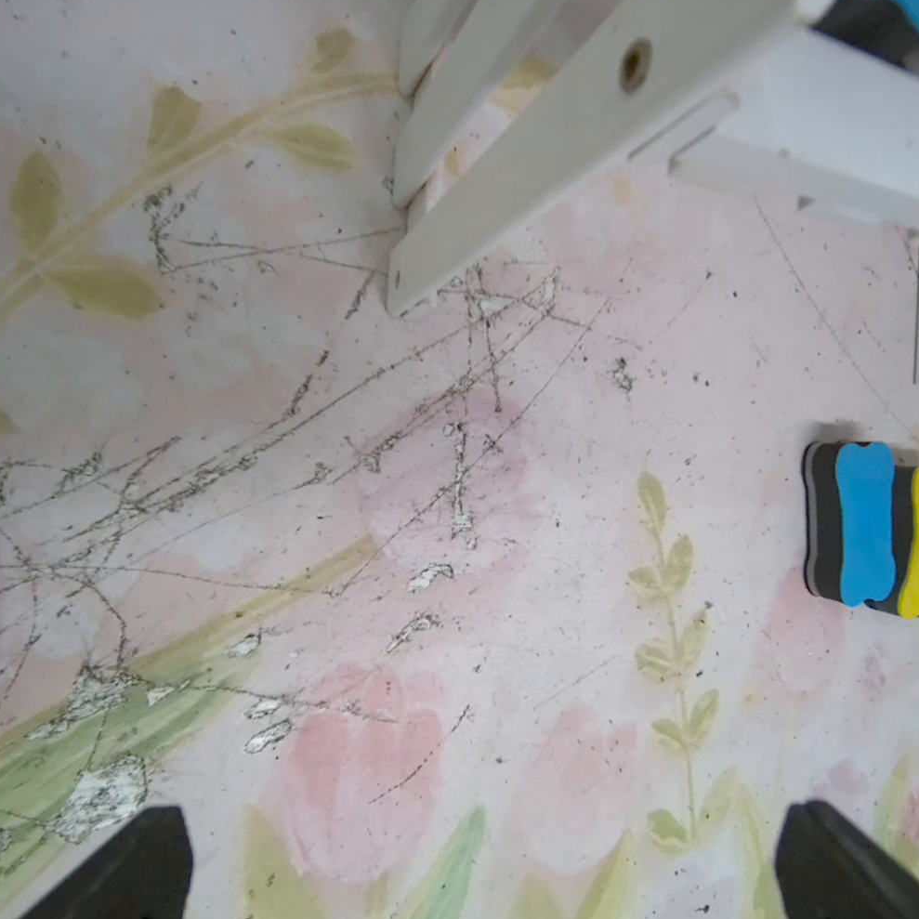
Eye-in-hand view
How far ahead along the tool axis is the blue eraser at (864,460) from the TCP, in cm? 20.4 centimeters
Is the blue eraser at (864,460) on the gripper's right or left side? right
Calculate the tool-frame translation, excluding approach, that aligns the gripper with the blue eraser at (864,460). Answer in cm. 17.8 centimeters to the right / 3.4 centimeters down
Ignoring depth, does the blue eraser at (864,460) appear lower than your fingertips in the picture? no
